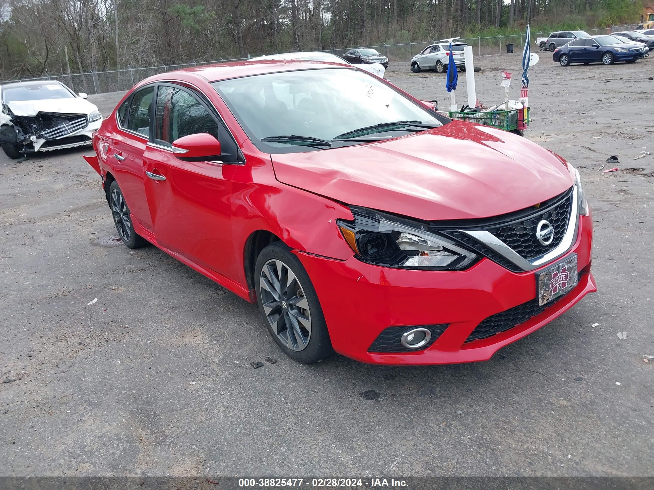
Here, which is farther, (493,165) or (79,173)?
(79,173)

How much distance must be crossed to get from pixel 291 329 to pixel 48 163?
10628mm

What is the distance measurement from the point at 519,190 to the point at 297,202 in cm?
115

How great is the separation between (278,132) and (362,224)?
1.18 metres

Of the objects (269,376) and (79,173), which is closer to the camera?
(269,376)

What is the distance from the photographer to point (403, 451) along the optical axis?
2.58 meters

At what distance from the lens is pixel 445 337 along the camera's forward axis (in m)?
2.74

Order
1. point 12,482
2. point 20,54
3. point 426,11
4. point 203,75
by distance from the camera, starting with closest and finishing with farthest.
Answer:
point 12,482 → point 203,75 → point 20,54 → point 426,11

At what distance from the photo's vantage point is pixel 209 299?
176 inches

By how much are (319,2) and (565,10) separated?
2883cm

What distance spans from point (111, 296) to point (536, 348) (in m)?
3.36

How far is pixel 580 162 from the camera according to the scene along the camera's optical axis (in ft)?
25.9

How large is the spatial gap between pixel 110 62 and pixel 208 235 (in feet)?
137

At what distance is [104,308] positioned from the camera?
4.47m

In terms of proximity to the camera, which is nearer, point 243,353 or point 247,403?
point 247,403

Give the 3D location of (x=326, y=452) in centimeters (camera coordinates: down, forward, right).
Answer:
(97, 262, 0)

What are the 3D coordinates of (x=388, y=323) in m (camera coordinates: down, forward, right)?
(0.38, 2.70, 0.30)

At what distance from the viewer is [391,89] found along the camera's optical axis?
14.9 feet

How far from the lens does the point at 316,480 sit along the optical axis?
246 cm

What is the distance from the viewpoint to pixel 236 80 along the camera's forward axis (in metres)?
4.05

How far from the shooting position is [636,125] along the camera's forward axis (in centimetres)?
1049

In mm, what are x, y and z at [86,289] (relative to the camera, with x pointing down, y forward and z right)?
(386, 4902, -2108)

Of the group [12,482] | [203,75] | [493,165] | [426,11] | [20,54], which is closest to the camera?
[12,482]
